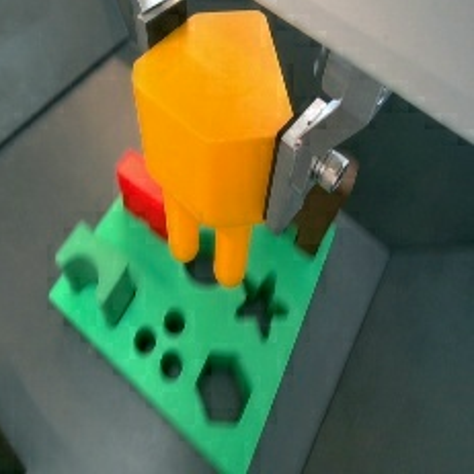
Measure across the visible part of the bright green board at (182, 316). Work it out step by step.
True span ≈ 22.4 cm
Opposite edges: (66, 274), (288, 355)
Apparent span = sqrt((288 - 66)^2 + (355 - 274)^2) = 236 px
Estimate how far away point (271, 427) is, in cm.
33.3
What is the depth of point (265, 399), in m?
0.30
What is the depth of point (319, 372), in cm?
35.7
